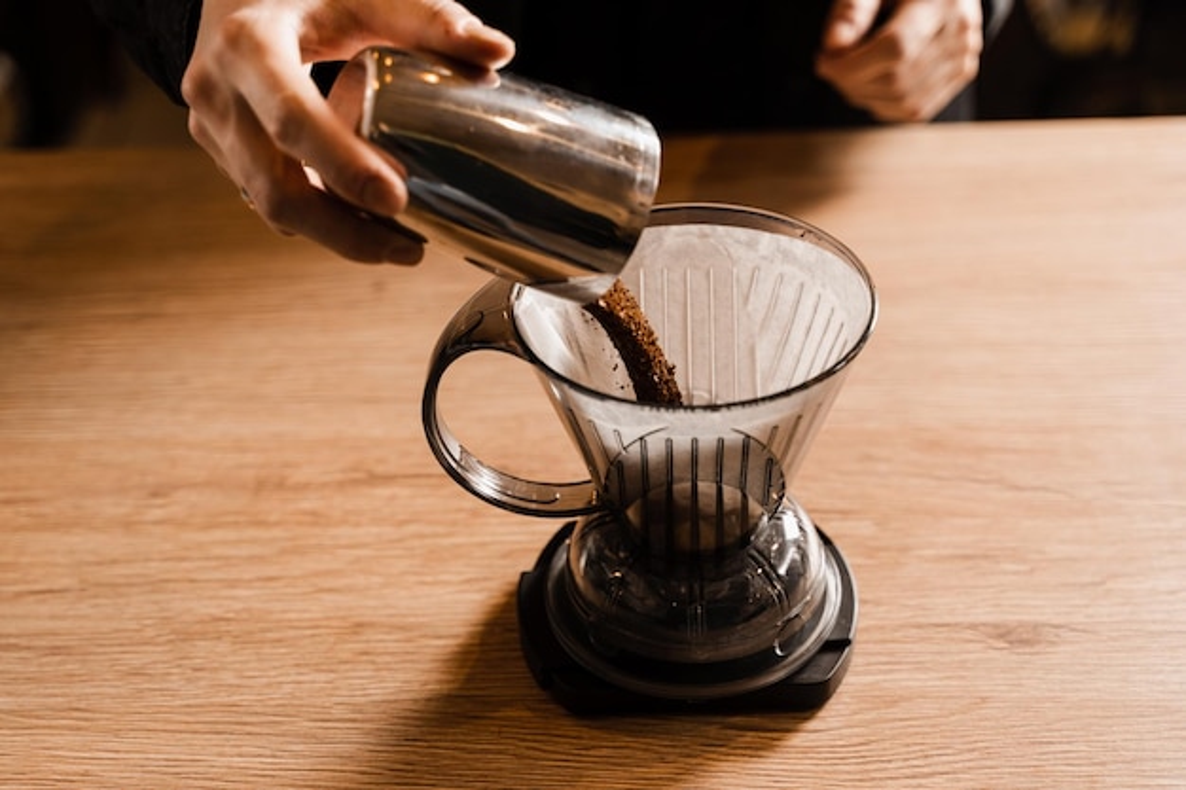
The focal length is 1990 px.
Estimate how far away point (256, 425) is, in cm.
85.5
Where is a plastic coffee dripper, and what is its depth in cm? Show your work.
Location: (684, 470)
Opposite edges: (662, 705), (707, 205)
Size in pixels = √((707 − 662)² + (705 − 205)²) = 502 px
Physical size ≈ 18.1 cm
Depth = focal length × physical size ÷ size in pixels = 1990 × 18.1 ÷ 502 = 71.8 cm
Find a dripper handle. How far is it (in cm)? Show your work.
Location: (451, 453)
Opposite edges: (461, 309), (523, 514)
Size in pixels = √((523 − 461)² + (514 − 309)²) = 214 px
Physical size ≈ 7.6 cm
Depth = focal length × physical size ÷ size in pixels = 1990 × 7.6 ÷ 214 = 70.7 cm
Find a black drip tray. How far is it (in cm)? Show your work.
Location: (622, 700)
Opposite edges: (523, 650), (845, 669)
Size in pixels = √((845 − 523)² + (669 − 650)²) = 323 px
Physical size ≈ 11.6 cm
Depth = focal length × physical size ÷ size in pixels = 1990 × 11.6 ÷ 323 = 71.5 cm
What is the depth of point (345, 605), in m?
0.768
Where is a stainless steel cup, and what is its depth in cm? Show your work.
Location: (510, 165)
Opposite edges: (340, 78), (639, 233)
Size in pixels = √((639 − 340)² + (233 − 78)²) = 337 px
Physical size ≈ 10.6 cm
Depth = focal length × physical size ÷ size in pixels = 1990 × 10.6 ÷ 337 = 62.6 cm
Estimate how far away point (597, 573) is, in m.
0.732
